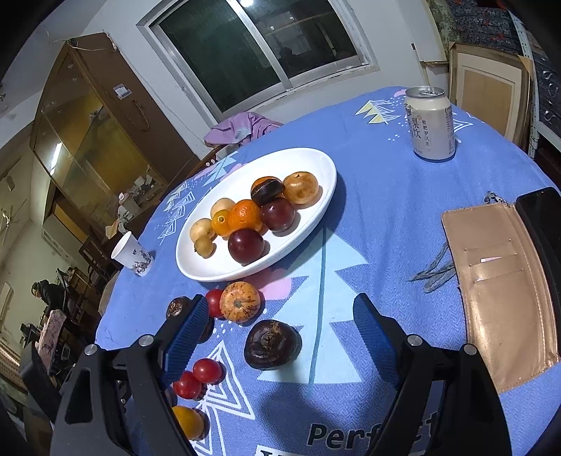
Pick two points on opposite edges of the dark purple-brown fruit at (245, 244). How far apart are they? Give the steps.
Real size ≈ 3.9 cm
Endpoints: (229, 252), (262, 238)
Size in the image = √((262 - 229)² + (252 - 238)²) = 36 px
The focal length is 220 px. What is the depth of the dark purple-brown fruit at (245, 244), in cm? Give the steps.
Depth = focal length × real size / size in the image = 220 × 3.9 / 36 = 23.8 cm
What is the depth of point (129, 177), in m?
1.409
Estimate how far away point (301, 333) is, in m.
0.172
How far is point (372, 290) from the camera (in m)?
0.166
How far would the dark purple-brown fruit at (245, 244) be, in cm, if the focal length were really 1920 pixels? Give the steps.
Depth = focal length × real size / size in the image = 1920 × 3.9 / 36 = 208.0 cm
